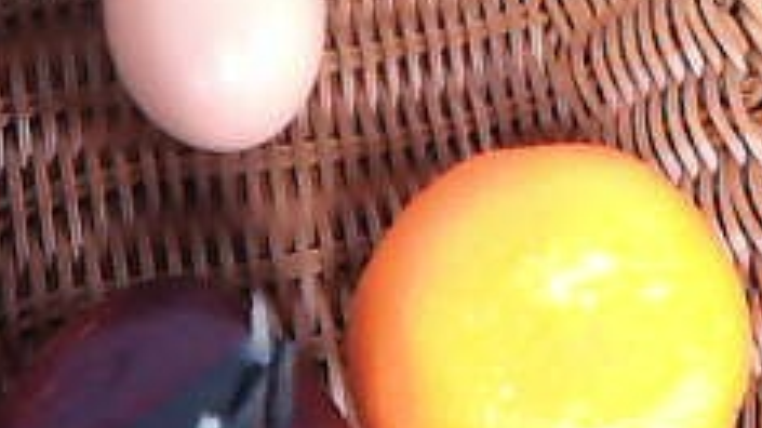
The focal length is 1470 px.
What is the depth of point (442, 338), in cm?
26.4
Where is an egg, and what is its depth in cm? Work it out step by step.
Pixel: (215, 11)
Edges: (105, 14), (322, 14)
Apparent size = 322 - 105 = 217 px
Physical size ≈ 4.2 cm
Depth = focal length · physical size / apparent size = 1470 · 4.2 / 217 = 28.5 cm
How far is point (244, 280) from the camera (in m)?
0.312
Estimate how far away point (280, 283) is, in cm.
31.4
